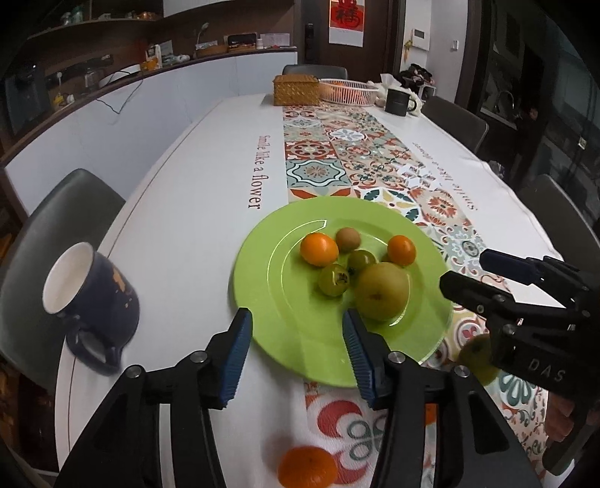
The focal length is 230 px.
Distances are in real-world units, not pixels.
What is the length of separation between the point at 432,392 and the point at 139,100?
146.3 centimetres

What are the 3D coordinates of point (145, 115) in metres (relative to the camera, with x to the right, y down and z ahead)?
(-0.849, -0.782, 0.904)

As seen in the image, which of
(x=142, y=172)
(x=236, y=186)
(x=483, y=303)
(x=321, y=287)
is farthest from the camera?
(x=142, y=172)

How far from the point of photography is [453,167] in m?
0.424

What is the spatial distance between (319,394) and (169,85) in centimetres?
179.2

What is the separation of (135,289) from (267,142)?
1.278ft

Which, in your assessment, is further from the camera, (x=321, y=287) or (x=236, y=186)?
(x=236, y=186)

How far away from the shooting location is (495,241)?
0.890 ft

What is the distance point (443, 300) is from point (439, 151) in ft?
1.603

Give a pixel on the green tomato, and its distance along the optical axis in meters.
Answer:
(334, 280), 0.197 meters

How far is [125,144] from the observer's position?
795 mm

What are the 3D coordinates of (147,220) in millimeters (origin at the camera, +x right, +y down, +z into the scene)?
(-229, -54, 295)

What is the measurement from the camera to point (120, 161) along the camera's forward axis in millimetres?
786

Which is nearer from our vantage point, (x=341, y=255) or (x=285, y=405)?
(x=285, y=405)

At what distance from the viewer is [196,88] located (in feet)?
4.397

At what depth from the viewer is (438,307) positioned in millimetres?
187

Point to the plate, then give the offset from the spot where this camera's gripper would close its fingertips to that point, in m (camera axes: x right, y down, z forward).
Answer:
(270, 300), offset (-0.023, 0.005, 0.070)

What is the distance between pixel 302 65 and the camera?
966 millimetres

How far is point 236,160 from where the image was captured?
1.305ft
